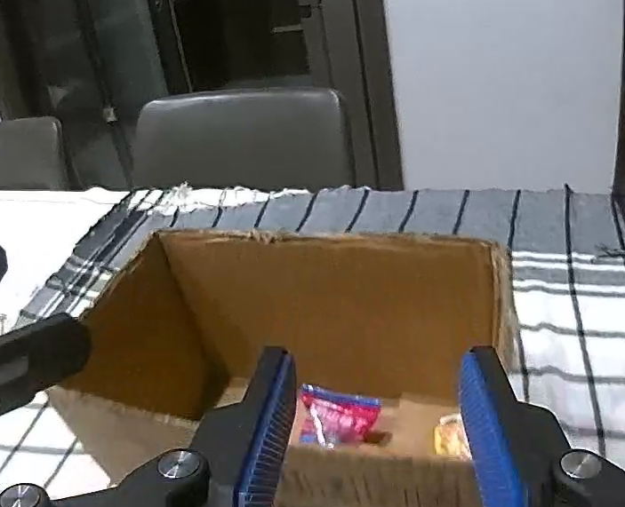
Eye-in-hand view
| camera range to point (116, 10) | 161.8 cm |
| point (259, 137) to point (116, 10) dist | 121.7 cm |
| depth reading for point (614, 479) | 7.1 cm |
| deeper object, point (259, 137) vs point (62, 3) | Point (62, 3) |
